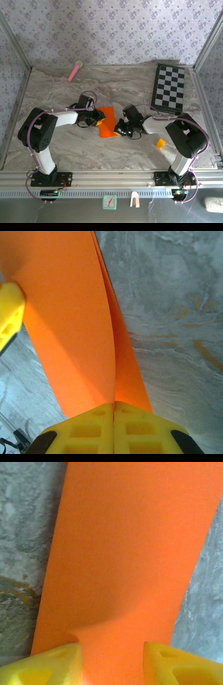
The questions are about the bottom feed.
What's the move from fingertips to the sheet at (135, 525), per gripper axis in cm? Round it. right by 1 centimetre, up by 5 centimetres, forward by 2 centimetres
